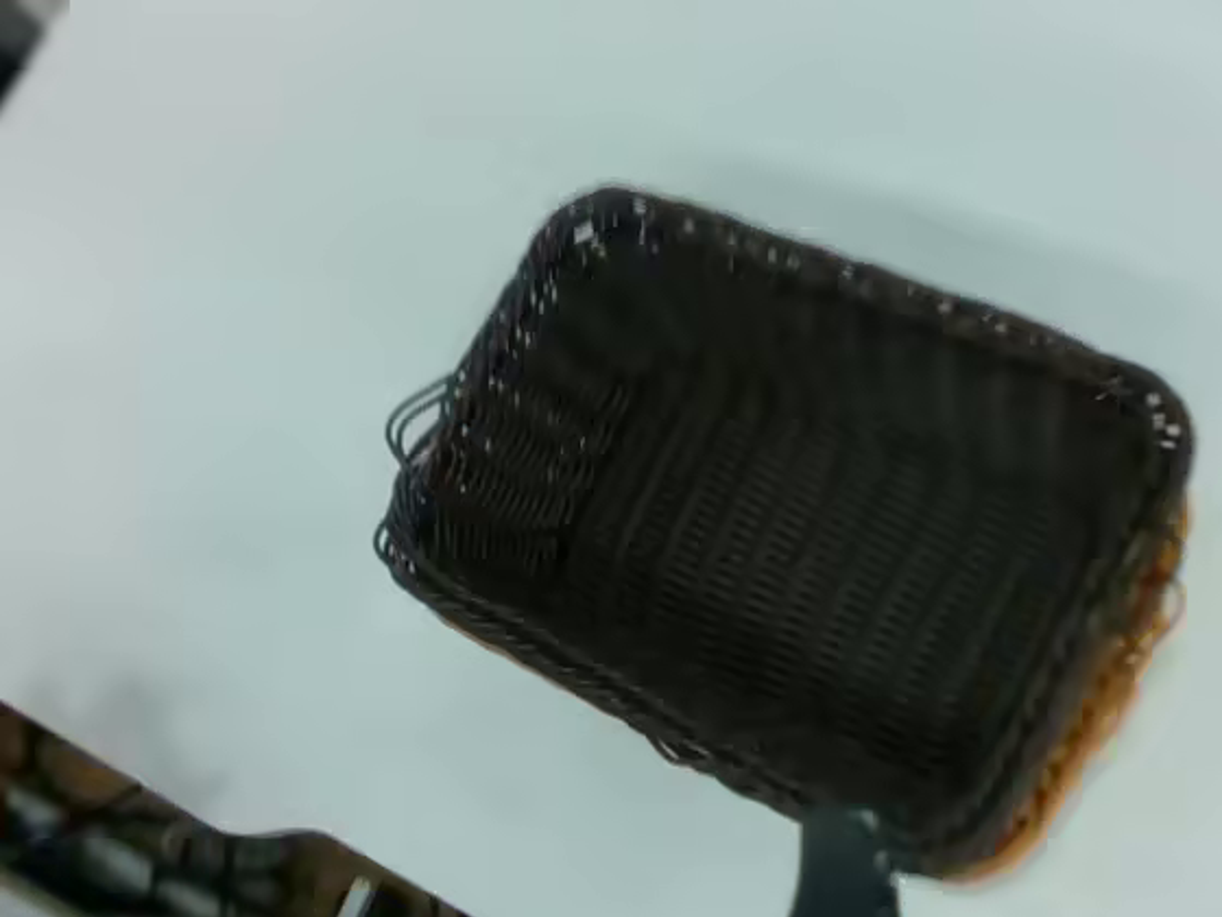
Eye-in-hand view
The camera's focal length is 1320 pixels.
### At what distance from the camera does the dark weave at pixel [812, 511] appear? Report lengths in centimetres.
~64.0 cm

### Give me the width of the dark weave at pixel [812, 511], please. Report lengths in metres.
~0.216 m

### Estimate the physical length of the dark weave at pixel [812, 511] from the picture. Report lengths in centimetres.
~30.6 cm

